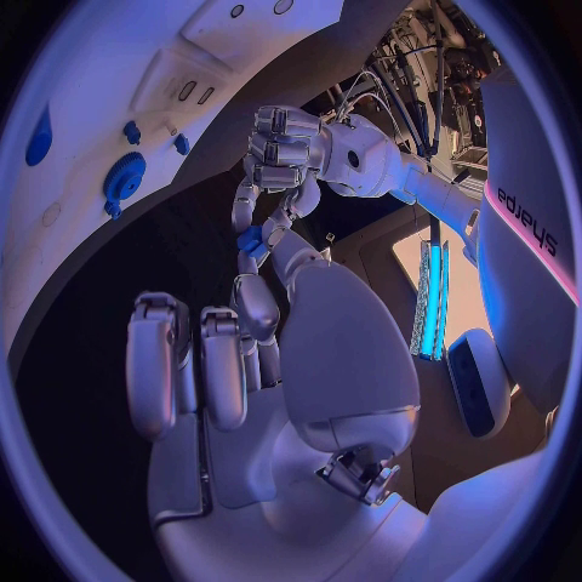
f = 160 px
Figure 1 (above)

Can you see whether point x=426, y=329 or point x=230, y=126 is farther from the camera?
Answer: Point x=426, y=329
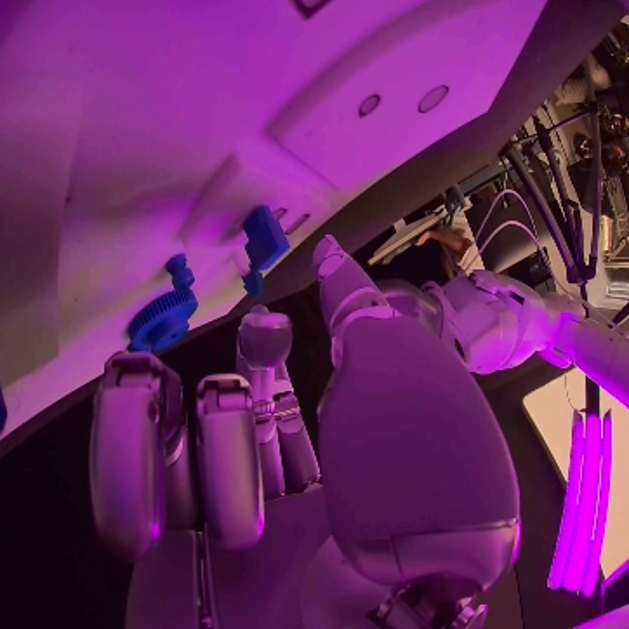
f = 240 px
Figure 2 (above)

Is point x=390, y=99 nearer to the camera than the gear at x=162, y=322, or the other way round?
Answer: Point x=390, y=99
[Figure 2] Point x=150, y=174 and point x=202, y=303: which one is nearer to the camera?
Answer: Point x=150, y=174
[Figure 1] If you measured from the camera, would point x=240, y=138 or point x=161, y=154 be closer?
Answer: Point x=161, y=154
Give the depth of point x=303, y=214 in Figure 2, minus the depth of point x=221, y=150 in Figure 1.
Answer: -18.1 cm
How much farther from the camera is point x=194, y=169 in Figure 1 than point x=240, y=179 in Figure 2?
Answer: 22.7 cm
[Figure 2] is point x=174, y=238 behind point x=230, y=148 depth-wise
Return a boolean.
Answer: True
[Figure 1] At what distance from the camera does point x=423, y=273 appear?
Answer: Roughly 49.9 cm
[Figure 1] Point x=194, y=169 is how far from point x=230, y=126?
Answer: Roughly 13.0 cm
